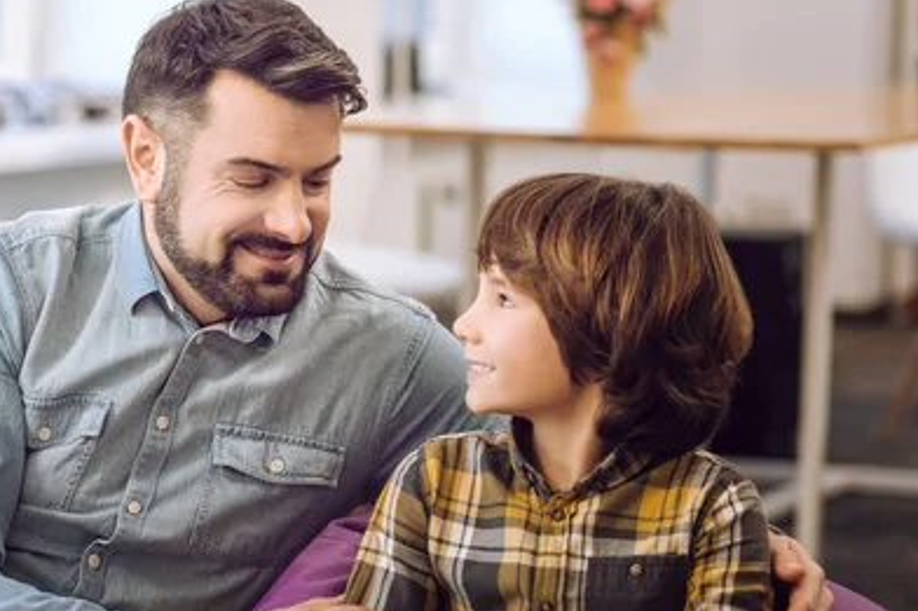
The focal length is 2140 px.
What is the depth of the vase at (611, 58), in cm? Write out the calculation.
Opposite edges: (617, 25), (617, 105)
Real span ≈ 18.4 cm
Span in pixels = 105 - 25 = 80 px
Distance = focal length * real span / span in pixels = 2140 * 18.4 / 80 = 492.2 cm
